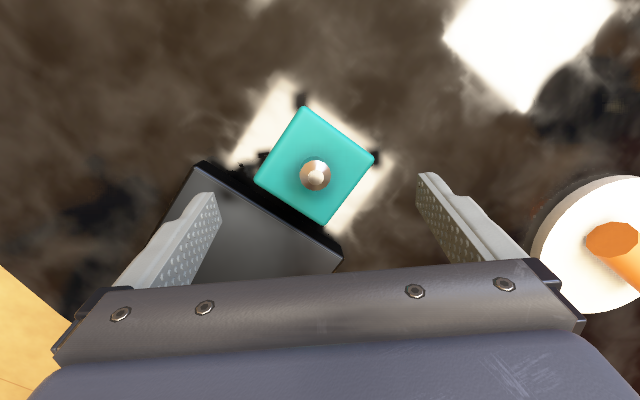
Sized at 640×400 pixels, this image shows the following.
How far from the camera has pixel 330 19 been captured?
18.0 centimetres

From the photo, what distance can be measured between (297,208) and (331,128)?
4.8cm

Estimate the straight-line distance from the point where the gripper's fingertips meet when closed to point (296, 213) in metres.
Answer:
0.057

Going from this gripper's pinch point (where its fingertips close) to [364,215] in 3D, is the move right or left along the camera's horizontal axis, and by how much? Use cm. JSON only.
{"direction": "right", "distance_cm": 3.6}

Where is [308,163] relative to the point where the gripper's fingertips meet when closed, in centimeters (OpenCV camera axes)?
(-0.4, -1.7, -1.9)

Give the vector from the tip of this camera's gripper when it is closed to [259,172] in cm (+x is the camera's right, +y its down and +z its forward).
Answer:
(-3.1, -1.4, -0.5)

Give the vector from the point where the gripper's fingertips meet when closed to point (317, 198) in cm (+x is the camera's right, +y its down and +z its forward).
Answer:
(0.1, 0.0, 0.1)

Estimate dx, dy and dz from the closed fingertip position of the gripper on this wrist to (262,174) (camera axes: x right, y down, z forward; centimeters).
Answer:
(-2.9, -1.3, -0.6)

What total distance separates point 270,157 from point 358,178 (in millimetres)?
49

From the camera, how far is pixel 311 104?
0.195 m

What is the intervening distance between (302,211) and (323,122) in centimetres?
5.0

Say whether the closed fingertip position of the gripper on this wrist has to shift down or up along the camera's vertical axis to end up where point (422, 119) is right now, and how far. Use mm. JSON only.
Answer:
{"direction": "up", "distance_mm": 55}

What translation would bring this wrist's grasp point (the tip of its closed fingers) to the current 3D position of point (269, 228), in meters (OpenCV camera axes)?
(-0.032, 0.020, 0.032)

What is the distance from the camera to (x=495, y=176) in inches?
8.61

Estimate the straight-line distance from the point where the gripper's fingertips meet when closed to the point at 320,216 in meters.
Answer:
0.011

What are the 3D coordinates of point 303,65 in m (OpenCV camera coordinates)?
(-0.011, -0.086, 0.187)

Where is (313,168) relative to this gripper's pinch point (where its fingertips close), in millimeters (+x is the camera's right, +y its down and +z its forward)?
(-1, -14, -20)

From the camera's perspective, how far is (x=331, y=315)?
6.5 cm

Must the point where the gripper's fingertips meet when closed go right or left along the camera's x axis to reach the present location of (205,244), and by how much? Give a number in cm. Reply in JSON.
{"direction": "left", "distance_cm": 5.4}

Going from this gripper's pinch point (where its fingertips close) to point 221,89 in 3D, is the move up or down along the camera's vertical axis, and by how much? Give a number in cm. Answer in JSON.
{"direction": "up", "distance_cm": 7.0}
